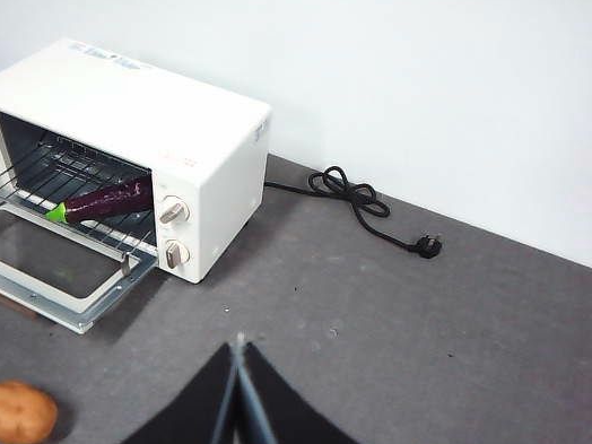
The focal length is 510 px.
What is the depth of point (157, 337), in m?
0.672
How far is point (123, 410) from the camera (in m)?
0.598
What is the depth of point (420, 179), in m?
0.869
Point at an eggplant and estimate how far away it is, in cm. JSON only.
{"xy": [131, 196], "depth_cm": 67.2}
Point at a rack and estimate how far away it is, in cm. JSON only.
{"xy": [63, 170], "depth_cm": 85.4}
